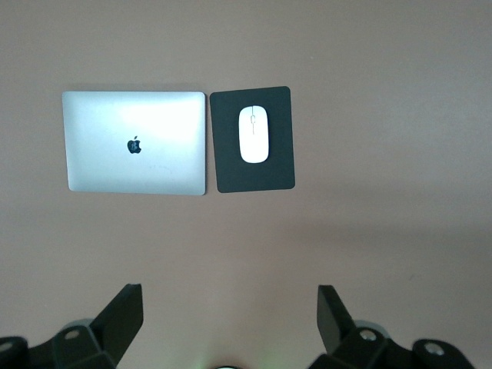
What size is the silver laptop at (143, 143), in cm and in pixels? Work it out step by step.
Actual size ≈ 30.5 cm
Opposite edges: (65, 143), (204, 143)
Size in the image = 204 - 65 = 139 px
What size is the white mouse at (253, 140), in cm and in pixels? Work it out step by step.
Actual size ≈ 11.2 cm
Opposite edges: (252, 106), (255, 162)
Size in the image = √((255 - 252)² + (162 - 106)²) = 56 px
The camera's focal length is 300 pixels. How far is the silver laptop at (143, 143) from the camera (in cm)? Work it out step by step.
Distance from the camera = focal length × actual size / size in the image = 300 × 30.5 / 139 = 65.8 cm
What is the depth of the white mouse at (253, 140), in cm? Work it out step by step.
Distance from the camera = focal length × actual size / size in the image = 300 × 11.2 / 56 = 60.0 cm
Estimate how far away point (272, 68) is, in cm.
59.4
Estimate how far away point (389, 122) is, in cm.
59.6
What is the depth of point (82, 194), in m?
0.66
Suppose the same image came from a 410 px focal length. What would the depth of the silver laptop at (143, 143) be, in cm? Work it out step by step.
Distance from the camera = focal length × actual size / size in the image = 410 × 30.5 / 139 = 90.0 cm
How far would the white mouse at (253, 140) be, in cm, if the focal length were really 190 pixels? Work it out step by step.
Distance from the camera = focal length × actual size / size in the image = 190 × 11.2 / 56 = 38.0 cm
